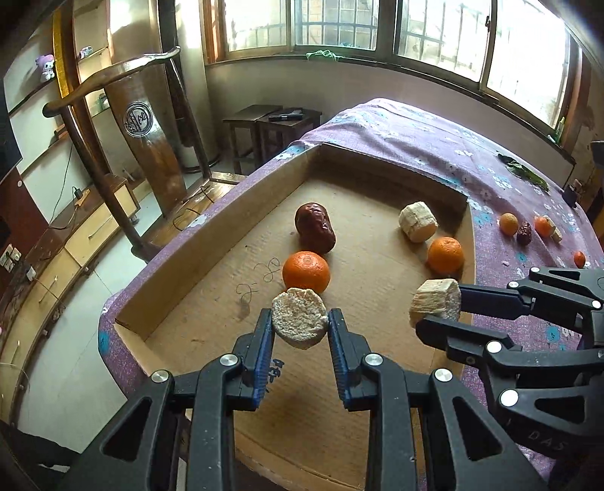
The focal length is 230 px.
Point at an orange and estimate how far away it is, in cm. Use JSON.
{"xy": [306, 272], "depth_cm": 15.4}
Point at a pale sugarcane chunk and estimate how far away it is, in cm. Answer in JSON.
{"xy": [299, 316], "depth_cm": 11.1}
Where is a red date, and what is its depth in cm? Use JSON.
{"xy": [315, 227], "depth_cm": 18.9}
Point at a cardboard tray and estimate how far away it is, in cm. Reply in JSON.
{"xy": [211, 257], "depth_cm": 18.8}
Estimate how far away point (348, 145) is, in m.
0.339
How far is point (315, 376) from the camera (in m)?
0.134
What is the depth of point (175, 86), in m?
0.498
